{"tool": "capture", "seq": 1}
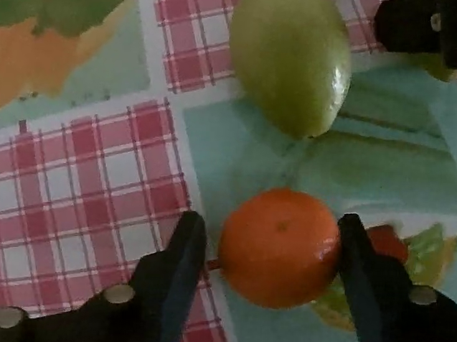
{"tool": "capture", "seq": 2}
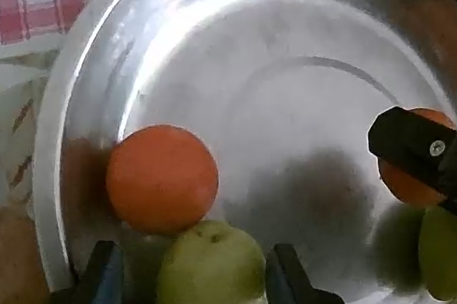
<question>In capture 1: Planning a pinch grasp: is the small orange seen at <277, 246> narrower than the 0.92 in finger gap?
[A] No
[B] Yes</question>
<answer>A</answer>
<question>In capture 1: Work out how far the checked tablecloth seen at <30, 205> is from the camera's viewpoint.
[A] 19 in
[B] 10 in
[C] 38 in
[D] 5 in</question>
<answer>D</answer>
